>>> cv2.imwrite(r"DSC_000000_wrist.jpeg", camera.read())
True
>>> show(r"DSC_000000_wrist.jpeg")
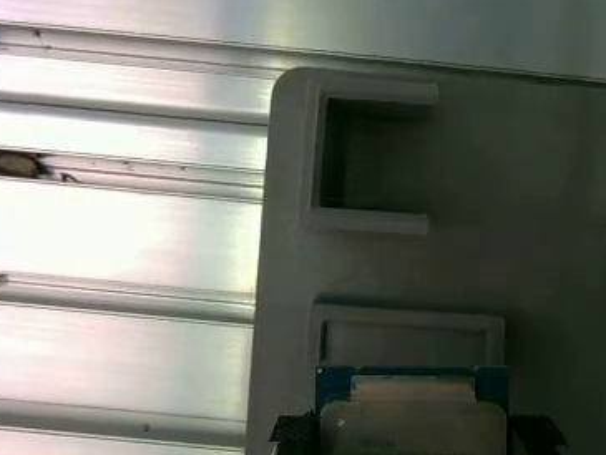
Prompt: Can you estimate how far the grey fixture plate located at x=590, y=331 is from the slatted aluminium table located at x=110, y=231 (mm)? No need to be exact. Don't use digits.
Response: One hundred fifty-five millimetres.

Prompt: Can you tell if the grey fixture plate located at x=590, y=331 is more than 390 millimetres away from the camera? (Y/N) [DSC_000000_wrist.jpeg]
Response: N.

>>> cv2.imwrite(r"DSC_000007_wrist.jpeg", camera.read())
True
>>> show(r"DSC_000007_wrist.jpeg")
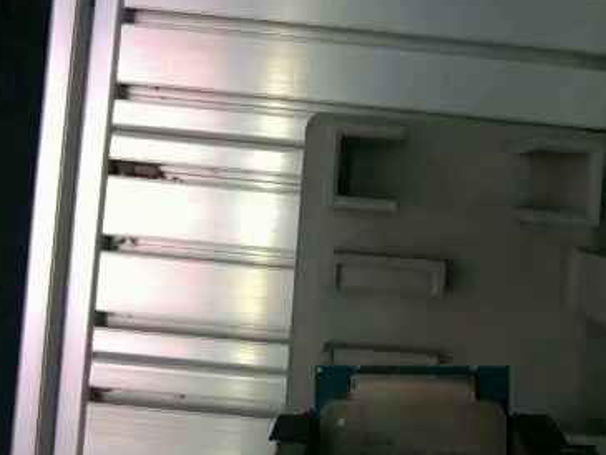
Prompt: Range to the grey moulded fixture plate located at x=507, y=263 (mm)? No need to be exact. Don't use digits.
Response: Three hundred thirty-one millimetres.

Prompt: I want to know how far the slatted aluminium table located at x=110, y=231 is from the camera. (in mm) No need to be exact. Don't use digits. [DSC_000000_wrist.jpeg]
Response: Two hundred eighteen millimetres.

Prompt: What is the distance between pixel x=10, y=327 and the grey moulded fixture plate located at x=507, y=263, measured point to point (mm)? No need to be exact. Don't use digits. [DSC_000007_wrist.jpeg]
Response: One thousand ninety-seven millimetres.

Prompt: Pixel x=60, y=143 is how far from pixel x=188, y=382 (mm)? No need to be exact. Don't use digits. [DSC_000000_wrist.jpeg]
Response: Eighty-seven millimetres.

